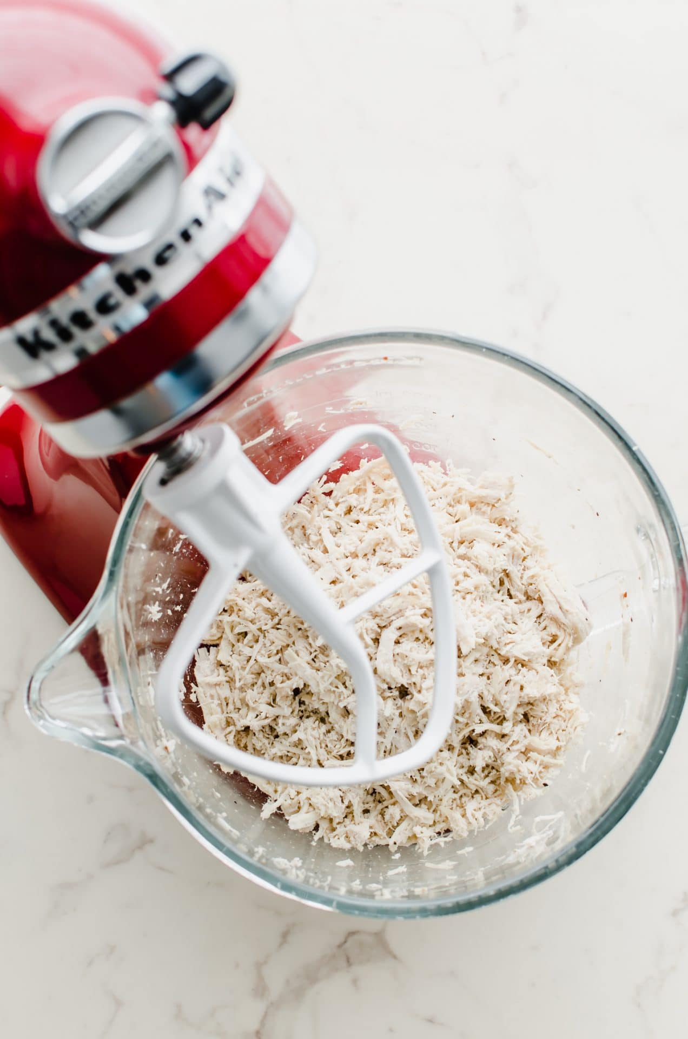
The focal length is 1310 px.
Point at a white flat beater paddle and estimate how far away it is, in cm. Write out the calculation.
Location: (268, 555)
Endpoints: (199, 430), (399, 773)
Span in the image = √((399 - 199)² + (773 - 430)²) = 397 px
Real span ≈ 15.7 cm
Depth = focal length · real span / span in the image = 1310 · 15.7 / 397 = 51.8 cm
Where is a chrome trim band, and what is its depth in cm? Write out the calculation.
Location: (199, 363)
Endpoints: (79, 456), (314, 265)
Span in the image = √((314 - 79)² + (456 - 265)²) = 303 px
Real span ≈ 10.5 cm
Depth = focal length · real span / span in the image = 1310 · 10.5 / 303 = 45.4 cm
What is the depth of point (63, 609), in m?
0.74
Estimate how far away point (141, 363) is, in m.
0.44
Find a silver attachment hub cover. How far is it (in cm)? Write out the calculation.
Location: (112, 175)
Endpoints: (90, 249), (135, 102)
Span in the image = √((135 - 90)² + (249 - 102)²) = 154 px
Real span ≈ 4.8 cm
Depth = focal length · real span / span in the image = 1310 · 4.8 / 154 = 40.8 cm
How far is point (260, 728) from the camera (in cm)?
66.2
